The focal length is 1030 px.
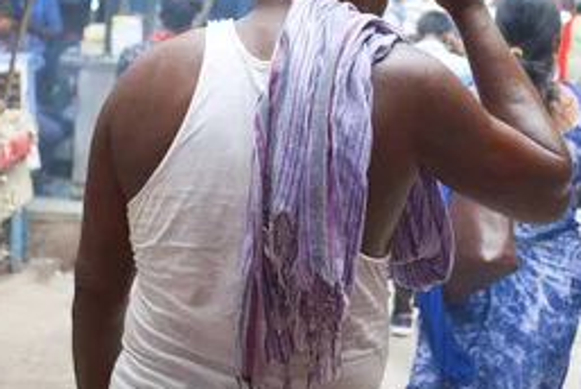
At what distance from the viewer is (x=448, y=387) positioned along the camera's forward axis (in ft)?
11.2

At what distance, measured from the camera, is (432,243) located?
194 cm

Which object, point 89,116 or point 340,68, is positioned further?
point 89,116

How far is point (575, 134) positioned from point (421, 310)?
0.78 metres

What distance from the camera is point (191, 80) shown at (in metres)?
1.75

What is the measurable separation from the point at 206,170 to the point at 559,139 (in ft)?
2.12

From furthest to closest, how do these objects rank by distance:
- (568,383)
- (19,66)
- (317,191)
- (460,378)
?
(19,66) → (568,383) → (460,378) → (317,191)

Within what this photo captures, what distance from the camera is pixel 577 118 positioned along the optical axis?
3429 mm

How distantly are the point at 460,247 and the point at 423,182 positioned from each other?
110 cm

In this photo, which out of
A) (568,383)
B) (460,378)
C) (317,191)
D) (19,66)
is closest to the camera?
(317,191)

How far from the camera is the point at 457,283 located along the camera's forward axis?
309cm

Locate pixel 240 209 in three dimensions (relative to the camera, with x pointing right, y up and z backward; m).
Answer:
(-0.08, -0.02, -1.69)

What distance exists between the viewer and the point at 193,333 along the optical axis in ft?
5.80

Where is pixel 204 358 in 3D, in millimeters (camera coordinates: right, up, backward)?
(-144, -275, -1775)

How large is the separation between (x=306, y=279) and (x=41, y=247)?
663 cm

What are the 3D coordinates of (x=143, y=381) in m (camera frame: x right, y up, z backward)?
(-0.26, -0.32, -1.85)

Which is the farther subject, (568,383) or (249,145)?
(568,383)

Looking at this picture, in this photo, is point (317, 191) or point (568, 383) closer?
point (317, 191)

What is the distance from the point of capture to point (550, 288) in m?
3.34

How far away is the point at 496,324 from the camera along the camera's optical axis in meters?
3.30

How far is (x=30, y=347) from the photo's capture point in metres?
6.10

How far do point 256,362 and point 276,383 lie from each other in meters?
0.07

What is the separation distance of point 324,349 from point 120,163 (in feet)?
1.62
